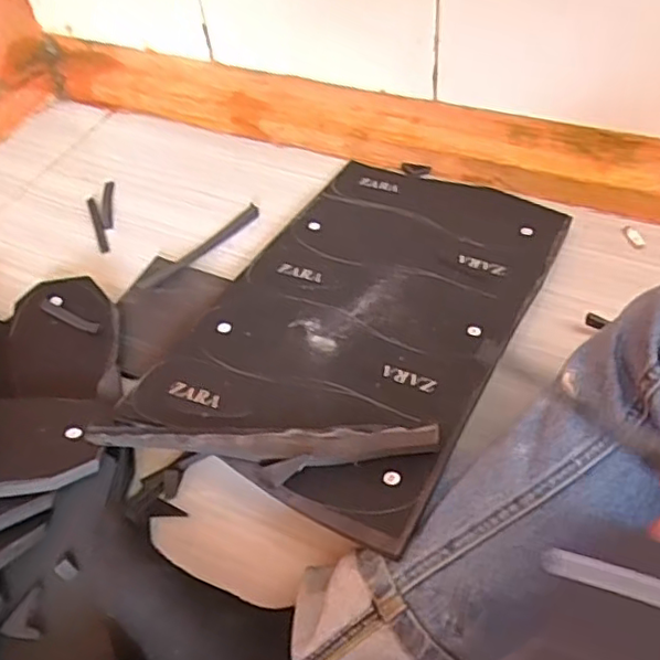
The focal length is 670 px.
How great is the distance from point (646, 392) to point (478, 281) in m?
0.246

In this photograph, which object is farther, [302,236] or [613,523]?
[302,236]

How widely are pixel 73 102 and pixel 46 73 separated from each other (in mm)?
66

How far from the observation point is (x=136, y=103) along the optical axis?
2.955ft

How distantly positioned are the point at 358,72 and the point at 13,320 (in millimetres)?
497

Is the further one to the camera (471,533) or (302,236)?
(302,236)

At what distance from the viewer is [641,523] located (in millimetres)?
393

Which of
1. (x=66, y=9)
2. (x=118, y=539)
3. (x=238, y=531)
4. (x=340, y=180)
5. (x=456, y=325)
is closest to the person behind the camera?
(x=118, y=539)

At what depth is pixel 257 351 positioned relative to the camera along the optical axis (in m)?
0.575

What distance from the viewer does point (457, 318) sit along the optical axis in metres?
0.583

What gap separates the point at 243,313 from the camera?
0.611m

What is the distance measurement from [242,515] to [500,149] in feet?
1.605

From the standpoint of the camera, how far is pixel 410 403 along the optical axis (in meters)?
0.516

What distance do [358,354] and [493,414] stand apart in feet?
0.423

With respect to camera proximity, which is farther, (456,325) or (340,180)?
(340,180)

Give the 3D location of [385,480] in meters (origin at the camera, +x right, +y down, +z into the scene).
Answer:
(0.039, 0.105, 0.462)

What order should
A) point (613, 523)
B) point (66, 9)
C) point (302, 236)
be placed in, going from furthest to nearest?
point (66, 9) > point (302, 236) > point (613, 523)

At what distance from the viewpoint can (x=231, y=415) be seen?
0.524m

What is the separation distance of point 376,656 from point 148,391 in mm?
274

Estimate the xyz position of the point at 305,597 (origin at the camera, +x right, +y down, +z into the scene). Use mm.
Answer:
(-16, 173, 430)

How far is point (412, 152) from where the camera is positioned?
2.543 feet

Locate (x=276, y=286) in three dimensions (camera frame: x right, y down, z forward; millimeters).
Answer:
(-51, -42, 637)

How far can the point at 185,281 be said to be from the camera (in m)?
0.681
